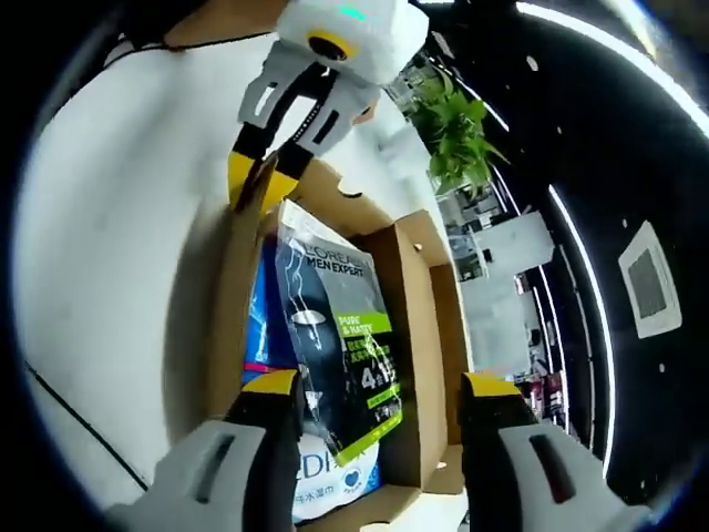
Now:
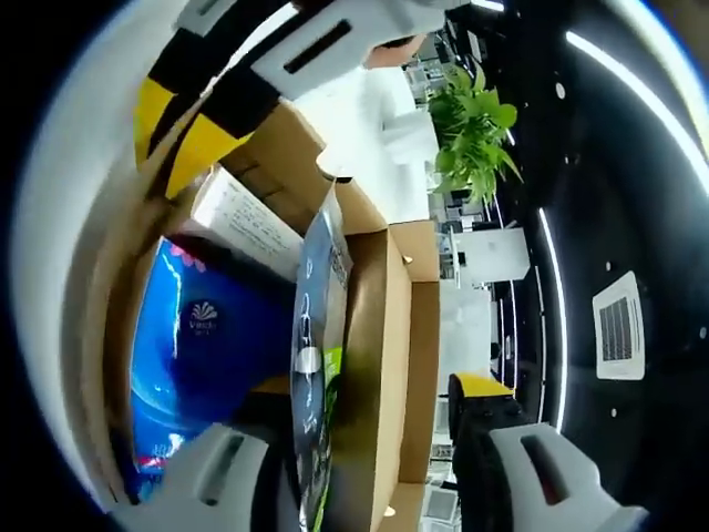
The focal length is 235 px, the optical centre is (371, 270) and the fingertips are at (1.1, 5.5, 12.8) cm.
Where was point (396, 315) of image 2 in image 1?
[417, 300]
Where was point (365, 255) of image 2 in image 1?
[382, 249]
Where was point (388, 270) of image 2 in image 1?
[402, 259]
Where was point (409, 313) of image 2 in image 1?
[431, 297]
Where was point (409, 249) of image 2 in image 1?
[418, 238]
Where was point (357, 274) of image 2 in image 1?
[379, 267]
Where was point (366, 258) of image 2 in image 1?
[383, 252]
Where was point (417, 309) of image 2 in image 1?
[439, 292]
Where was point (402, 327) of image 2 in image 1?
[426, 311]
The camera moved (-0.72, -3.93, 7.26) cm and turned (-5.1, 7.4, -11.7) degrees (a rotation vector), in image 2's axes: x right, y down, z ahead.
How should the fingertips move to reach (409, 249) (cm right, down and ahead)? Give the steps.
In image 1: (418, 238)
Lens distortion: small
Corrected for the turn = (418, 238) rotated by (5.1, -7.4, 11.7) degrees = (395, 224)
Parallax in y = 224 − 249 = -25 px
Pixels from centre = 224 − 270 = -46 px
Depth = (focal length × move down − pixels from centre × move ahead) / parallax = (235 × (-3.93) − (-46) × 7.26) / (-25) = (-923.55 − (-333.96)) / (-25) = -589.59 / (-25) = 23.6 cm
Right of the camera = (x − centre x) × depth / focal length = (409 − 371) × 23.6 / 235 = 3.8 cm
Down from the camera = (y − centre y) × depth / focal length = (249 − 270) × 23.6 / 235 = -2.1 cm
Offset = (right, down, depth) − fingertips = (3.8, -2.1, 23.6) − (1.1, 5.5, 12.8) = (2.7, -7.6, 10.8) cm
Between the fingers? no
